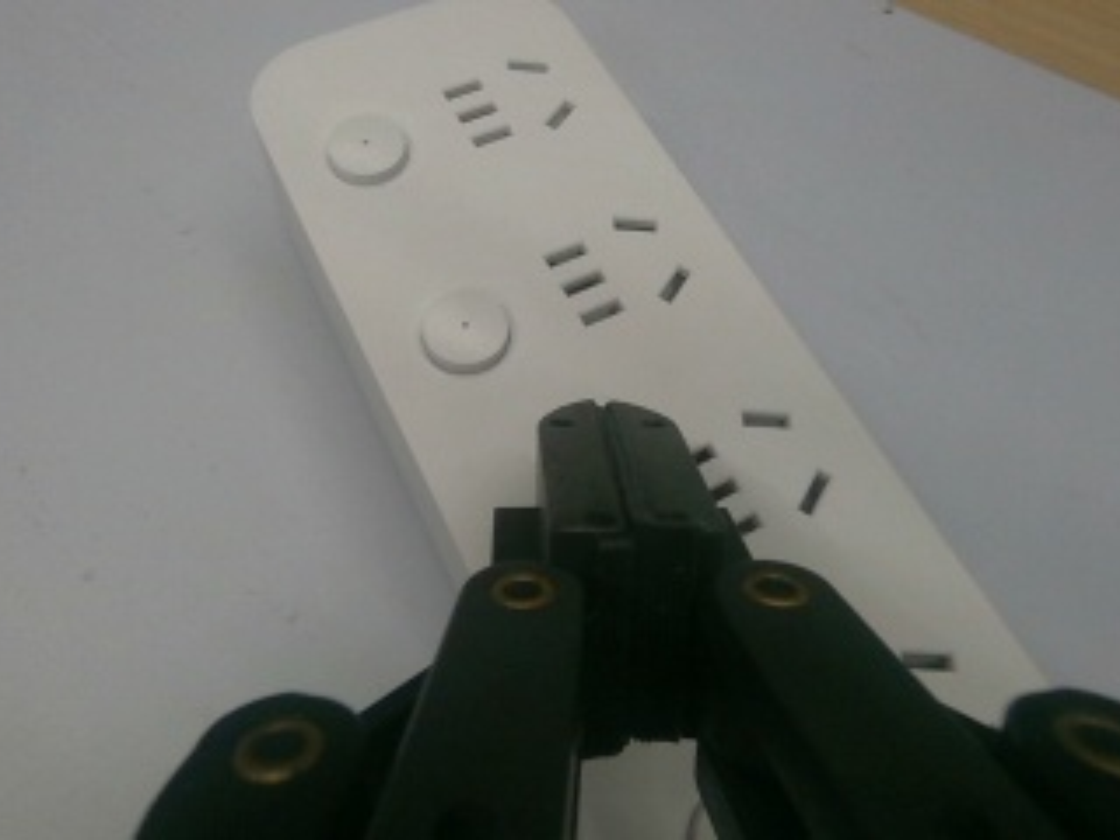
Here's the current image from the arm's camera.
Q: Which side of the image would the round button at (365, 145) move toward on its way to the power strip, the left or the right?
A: Right.
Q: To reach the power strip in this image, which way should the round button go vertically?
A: Down.
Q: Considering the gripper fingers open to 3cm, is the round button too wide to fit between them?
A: No.
